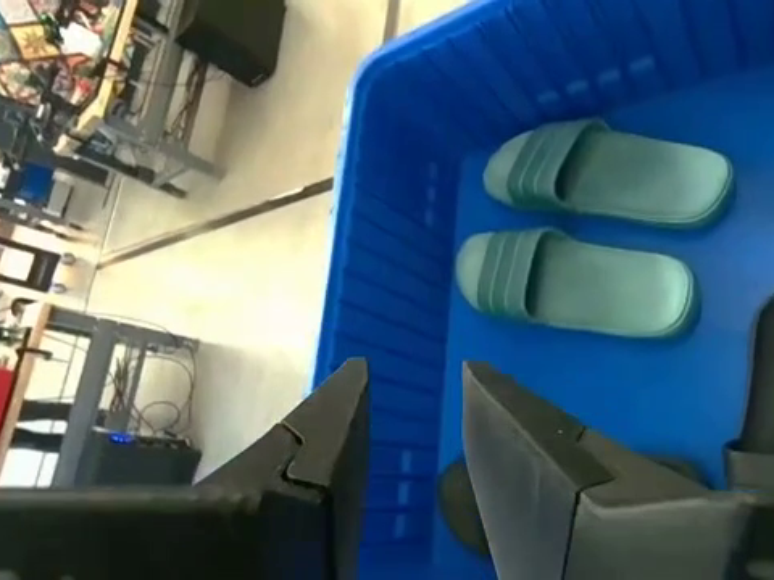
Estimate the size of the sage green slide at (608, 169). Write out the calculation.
Real span ≈ 25.8 cm
Edge pixels: (493, 155), (731, 185)
Span in the image = sqrt((731 - 493)^2 + (185 - 155)^2) = 240 px
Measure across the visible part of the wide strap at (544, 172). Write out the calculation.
Real span ≈ 9.9 cm
Edge pixels: (527, 205), (572, 121)
Span in the image = sqrt((572 - 527)^2 + (205 - 121)^2) = 95 px
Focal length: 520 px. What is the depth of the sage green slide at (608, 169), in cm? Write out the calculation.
Distance from the camera = focal length * real span / span in the image = 520 * 25.8 / 240 = 55.9 cm
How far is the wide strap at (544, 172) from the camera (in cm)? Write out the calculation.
Distance from the camera = focal length * real span / span in the image = 520 * 9.9 / 95 = 54.2 cm
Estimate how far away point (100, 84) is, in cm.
310.9
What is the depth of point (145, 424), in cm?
315.2
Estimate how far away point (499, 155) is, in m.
0.64
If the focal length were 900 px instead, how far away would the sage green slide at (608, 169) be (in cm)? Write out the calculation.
Distance from the camera = focal length * real span / span in the image = 900 * 25.8 / 240 = 96.8 cm
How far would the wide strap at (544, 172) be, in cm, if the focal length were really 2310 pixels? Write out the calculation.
Distance from the camera = focal length * real span / span in the image = 2310 * 9.9 / 95 = 240.7 cm
